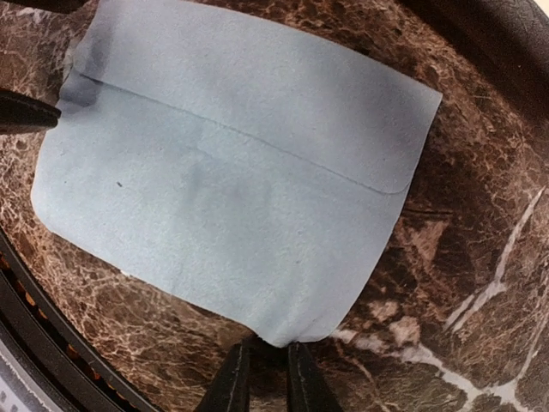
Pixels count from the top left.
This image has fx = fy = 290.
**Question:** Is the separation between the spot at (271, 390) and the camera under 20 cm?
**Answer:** yes

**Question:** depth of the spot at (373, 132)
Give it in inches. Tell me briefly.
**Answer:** Seen from the camera, the spot at (373, 132) lies at a depth of 3.5 in.

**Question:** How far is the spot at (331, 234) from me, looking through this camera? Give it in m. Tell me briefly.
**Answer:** The spot at (331, 234) has a depth from the camera of 0.091 m.

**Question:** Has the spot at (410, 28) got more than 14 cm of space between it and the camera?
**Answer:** no

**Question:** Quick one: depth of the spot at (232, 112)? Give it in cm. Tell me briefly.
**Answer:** The spot at (232, 112) lies at roughly 9.0 cm from the camera.

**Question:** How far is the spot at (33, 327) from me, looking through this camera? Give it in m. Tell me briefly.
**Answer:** Seen from the camera, the spot at (33, 327) lies at a depth of 0.102 m.

